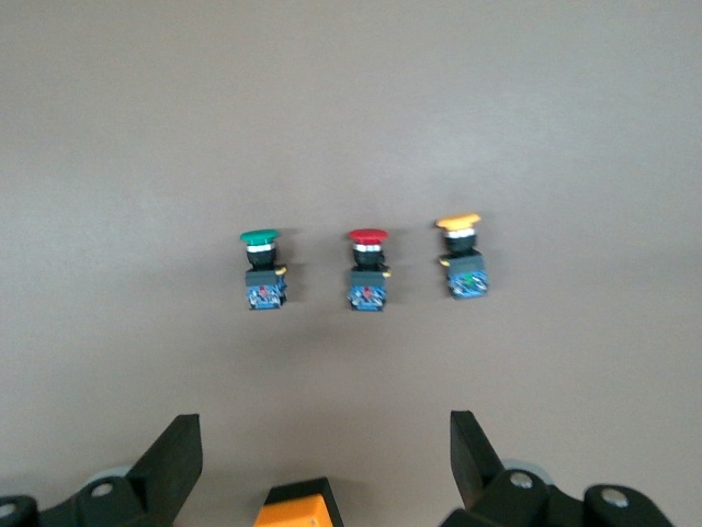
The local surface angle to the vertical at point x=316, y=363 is 90°.
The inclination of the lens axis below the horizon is 79°.
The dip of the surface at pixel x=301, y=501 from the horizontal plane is 89°.
